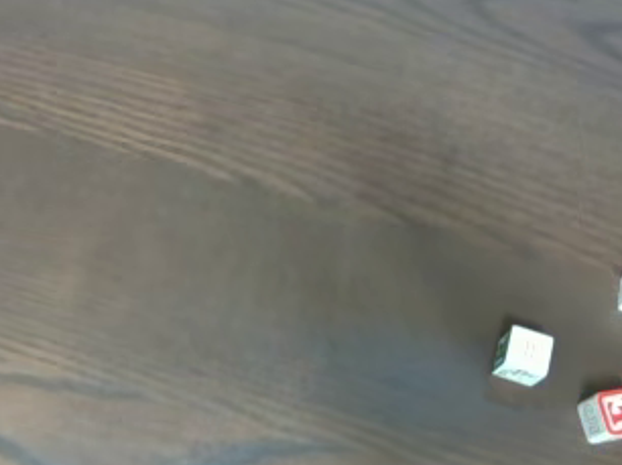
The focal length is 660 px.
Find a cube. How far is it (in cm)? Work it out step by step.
Pixel: (523, 362)
Edges: (517, 383), (530, 330)
Apparent size = sqrt((530 - 517)^2 + (383 - 330)^2) = 55 px
True size: about 3.8 cm
Distance = focal length * true size / apparent size = 660 * 3.8 / 55 = 45.6 cm
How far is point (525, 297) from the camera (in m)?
0.502
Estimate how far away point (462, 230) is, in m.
0.516
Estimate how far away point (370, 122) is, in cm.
54.3
